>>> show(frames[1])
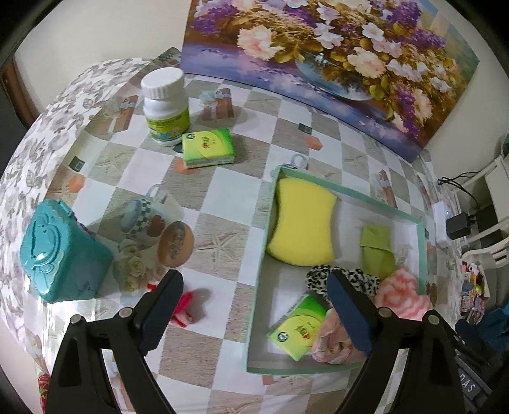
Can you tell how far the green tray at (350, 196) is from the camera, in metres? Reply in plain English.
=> From the viewpoint of this photo, the green tray at (350, 196) is 0.248 metres away.
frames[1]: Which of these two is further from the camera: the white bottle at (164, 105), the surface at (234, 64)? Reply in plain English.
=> Depth comparison of the white bottle at (164, 105) and the surface at (234, 64): the farther is the surface at (234, 64).
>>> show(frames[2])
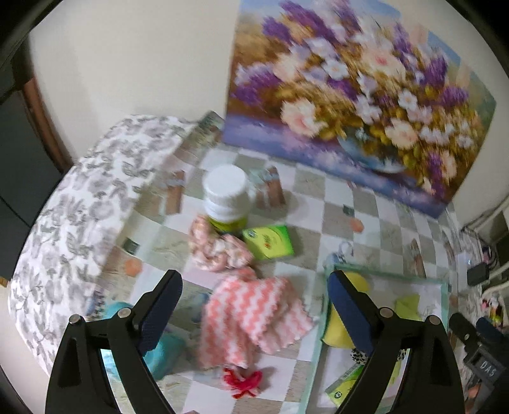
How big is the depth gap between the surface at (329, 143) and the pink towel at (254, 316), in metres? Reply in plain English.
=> The depth of the surface at (329, 143) exceeds that of the pink towel at (254, 316) by 0.134 metres.
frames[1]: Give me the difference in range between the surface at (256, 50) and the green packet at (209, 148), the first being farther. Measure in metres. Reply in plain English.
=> The surface at (256, 50) is farther from the camera than the green packet at (209, 148) by 0.035 metres.
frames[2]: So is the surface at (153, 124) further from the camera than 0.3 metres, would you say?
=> yes
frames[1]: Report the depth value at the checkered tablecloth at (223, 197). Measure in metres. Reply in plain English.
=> The range from the camera to the checkered tablecloth at (223, 197) is 0.229 metres.
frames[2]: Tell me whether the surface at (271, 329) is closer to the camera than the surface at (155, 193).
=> yes
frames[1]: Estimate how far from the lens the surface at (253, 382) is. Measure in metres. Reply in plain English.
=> From where the picture was taken, the surface at (253, 382) is about 0.161 metres away.
